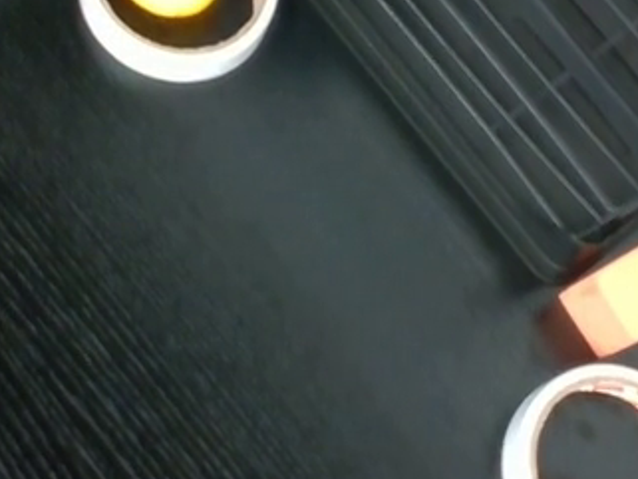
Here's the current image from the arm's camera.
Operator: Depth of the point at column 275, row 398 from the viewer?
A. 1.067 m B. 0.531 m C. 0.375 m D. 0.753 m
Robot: B.
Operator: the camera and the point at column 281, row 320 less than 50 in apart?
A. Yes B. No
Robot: A.
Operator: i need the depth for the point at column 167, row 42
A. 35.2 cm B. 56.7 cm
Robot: B.
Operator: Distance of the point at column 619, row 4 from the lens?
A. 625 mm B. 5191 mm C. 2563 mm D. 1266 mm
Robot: A.
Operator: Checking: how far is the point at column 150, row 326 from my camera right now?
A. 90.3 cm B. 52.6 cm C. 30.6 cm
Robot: B.
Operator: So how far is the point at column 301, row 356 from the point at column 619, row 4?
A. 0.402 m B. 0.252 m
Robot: B.
